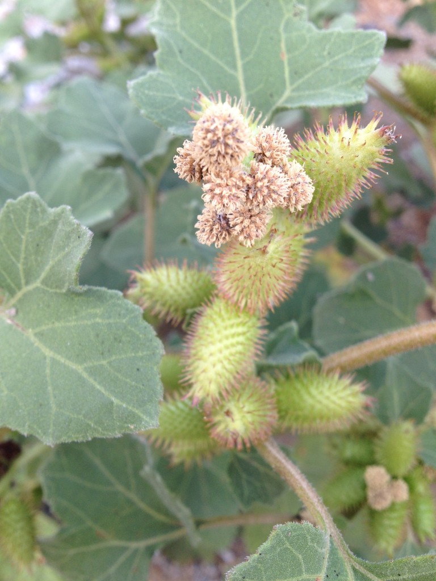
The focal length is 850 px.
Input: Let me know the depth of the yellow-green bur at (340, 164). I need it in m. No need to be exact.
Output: 0.16
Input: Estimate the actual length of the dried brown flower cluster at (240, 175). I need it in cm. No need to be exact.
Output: 3
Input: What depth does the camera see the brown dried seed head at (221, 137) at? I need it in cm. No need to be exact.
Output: 14
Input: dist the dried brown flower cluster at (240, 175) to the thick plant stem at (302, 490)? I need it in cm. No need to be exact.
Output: 7
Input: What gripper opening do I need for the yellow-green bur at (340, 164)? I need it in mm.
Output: 16
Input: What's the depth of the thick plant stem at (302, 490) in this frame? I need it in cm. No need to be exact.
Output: 18
